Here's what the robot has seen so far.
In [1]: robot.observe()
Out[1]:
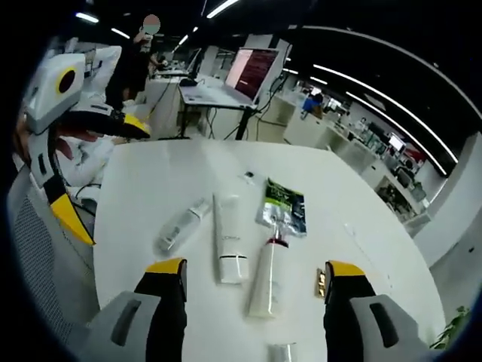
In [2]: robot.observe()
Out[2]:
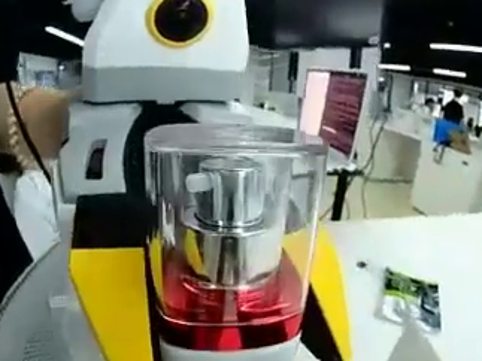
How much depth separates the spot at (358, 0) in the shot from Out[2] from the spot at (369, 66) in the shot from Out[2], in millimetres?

I'd say 3940 millimetres.

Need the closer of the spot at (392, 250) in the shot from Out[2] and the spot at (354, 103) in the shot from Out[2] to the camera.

That's the spot at (392, 250) in the shot from Out[2].

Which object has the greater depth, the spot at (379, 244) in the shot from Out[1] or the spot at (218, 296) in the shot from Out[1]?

The spot at (379, 244) in the shot from Out[1] lies farther out.

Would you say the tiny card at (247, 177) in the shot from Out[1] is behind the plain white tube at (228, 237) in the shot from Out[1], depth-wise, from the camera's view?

Yep.

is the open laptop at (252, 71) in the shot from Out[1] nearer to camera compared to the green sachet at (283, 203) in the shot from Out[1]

Nope.

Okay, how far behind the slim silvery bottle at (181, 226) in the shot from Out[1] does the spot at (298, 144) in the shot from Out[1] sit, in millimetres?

My estimate is 2549 millimetres.

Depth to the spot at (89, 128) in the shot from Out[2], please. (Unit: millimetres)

Maybe 121 millimetres.

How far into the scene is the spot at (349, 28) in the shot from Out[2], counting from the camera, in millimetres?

About 632 millimetres from the camera.

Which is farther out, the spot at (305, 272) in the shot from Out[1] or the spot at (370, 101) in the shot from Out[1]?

The spot at (370, 101) in the shot from Out[1], I'd say.

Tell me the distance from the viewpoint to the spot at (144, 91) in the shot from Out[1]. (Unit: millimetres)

About 1219 millimetres.

